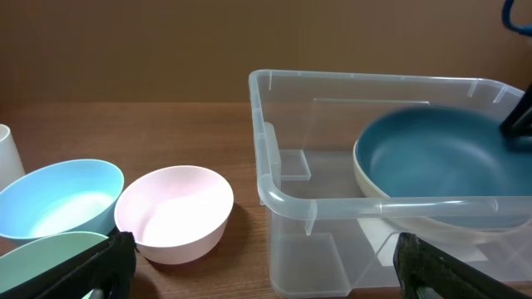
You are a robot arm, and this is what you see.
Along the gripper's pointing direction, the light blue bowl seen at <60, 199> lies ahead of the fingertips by 0.195 m.
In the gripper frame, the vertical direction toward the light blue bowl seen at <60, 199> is down.
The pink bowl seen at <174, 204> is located 0.262 m from the end effector's fingertips.
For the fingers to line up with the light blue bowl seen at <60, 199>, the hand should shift 0.252 m to the left.
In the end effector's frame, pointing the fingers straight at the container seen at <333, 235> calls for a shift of 0.048 m to the right and 0.066 m down.
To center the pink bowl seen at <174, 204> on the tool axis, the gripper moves 0.112 m to the left and 0.133 m down.
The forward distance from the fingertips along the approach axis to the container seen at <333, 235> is 0.074 m.
